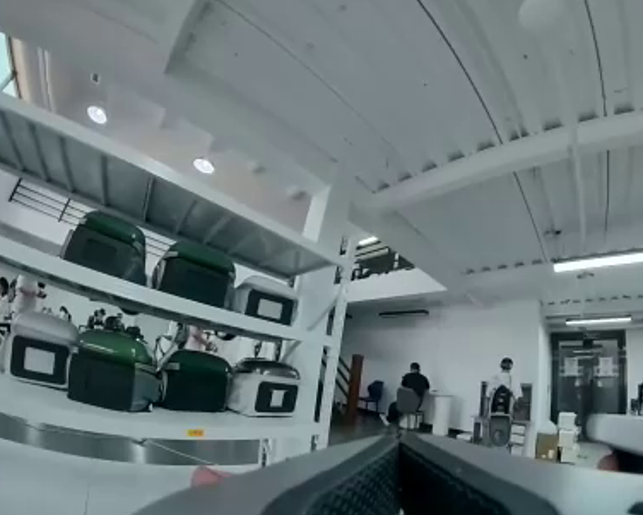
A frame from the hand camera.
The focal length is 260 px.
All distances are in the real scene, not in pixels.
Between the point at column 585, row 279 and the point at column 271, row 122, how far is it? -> approximately 4.35 meters
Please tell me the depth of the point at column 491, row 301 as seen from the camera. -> approximately 3.98 meters
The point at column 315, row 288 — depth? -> approximately 1.63 meters
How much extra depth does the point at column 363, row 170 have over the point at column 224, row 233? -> approximately 0.81 meters
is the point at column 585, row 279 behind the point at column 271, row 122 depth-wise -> yes
